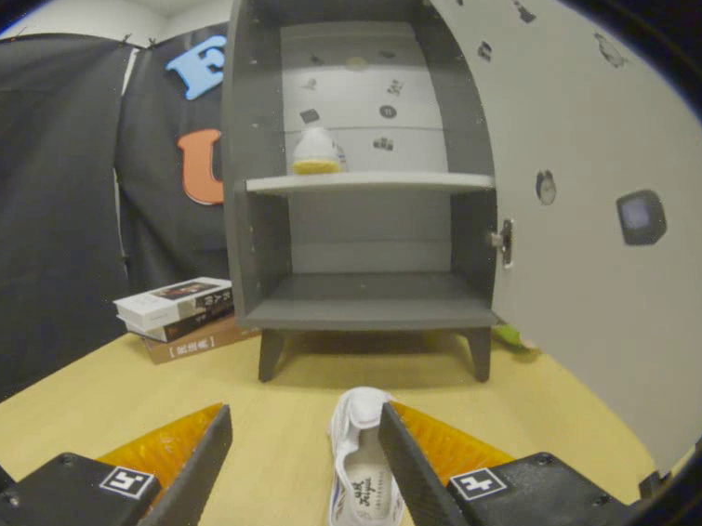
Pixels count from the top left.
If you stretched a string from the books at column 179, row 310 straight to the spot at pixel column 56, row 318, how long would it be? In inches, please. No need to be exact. About 22in.
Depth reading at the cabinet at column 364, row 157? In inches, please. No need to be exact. About 24in.
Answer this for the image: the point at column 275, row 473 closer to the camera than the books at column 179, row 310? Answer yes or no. Yes.
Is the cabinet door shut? No, the cabinet door is open.
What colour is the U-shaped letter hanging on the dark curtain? Orange
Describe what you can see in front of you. A small open grey cabinet with a white shoe on its shelf stands on a pale wooden surface, with another white shoe between the gripper fingers and a stack of books to the left.
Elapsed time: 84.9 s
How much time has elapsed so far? 84.9 s
